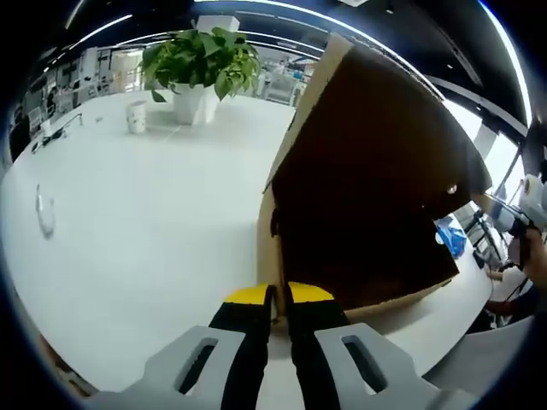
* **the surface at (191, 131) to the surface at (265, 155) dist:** 219 mm
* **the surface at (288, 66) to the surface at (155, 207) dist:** 6702 mm
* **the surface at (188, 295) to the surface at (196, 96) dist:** 470 mm
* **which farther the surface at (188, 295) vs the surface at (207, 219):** The surface at (207, 219)
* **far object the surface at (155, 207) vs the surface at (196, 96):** The surface at (196, 96)
